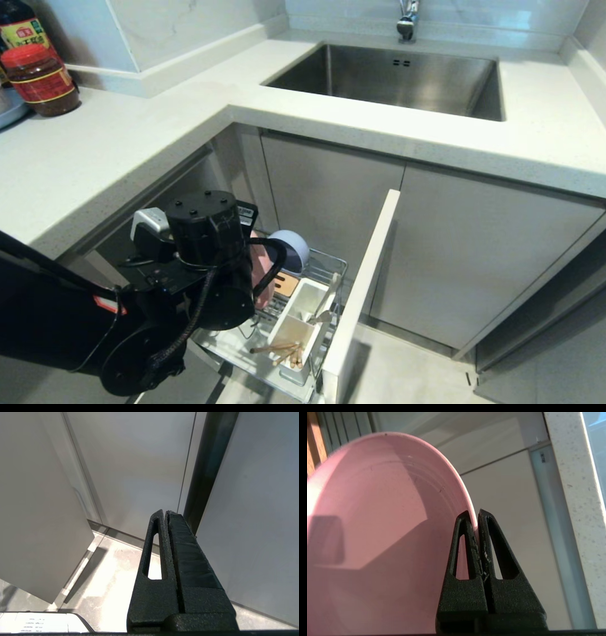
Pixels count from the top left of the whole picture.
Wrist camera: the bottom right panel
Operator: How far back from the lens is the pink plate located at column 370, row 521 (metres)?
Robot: I'd estimate 0.192 metres.
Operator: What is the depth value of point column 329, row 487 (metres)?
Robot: Looks like 0.187 metres.
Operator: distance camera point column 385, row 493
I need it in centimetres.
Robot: 18.4 centimetres.
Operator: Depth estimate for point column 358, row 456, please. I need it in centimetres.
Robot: About 17.7 centimetres from the camera.
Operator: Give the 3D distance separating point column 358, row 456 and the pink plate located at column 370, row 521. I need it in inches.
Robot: ~2.3 inches
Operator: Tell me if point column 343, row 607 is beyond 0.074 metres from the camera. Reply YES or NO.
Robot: YES
